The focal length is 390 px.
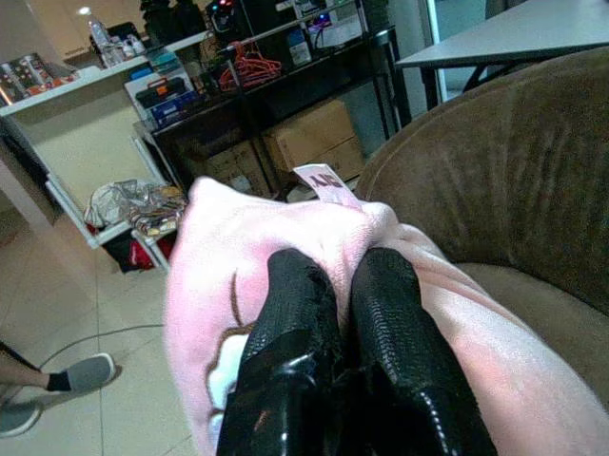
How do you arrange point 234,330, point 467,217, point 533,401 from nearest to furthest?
point 533,401
point 234,330
point 467,217

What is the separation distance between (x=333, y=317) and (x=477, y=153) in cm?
73.0

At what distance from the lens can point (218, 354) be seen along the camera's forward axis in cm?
11.1

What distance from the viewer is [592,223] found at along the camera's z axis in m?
0.577

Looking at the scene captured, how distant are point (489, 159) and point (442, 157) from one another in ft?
0.279

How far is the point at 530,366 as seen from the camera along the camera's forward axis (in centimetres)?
9.2

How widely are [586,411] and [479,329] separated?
0.091 feet

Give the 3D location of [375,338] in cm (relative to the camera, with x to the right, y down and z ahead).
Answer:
(1.2, 2.0, 6.7)

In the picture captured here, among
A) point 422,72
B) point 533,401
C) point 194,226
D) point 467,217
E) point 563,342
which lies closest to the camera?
point 533,401

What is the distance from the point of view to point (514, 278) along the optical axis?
2.370 ft

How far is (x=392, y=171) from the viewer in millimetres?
787

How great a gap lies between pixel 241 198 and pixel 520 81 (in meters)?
0.700

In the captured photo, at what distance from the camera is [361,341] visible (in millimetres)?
70

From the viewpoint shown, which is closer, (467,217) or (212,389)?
(212,389)

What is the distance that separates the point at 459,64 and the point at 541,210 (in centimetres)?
46.0

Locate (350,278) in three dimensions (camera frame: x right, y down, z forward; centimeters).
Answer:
(1.0, 1.2, 8.6)

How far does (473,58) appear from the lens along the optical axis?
87.9cm

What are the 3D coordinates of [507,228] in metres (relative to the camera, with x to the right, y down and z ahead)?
(0.374, 0.009, 0.711)

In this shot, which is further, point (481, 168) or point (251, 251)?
point (481, 168)

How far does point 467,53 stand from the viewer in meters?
0.909

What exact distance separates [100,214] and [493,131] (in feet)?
6.414

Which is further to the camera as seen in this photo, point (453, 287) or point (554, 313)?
point (554, 313)

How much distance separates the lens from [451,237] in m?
0.782
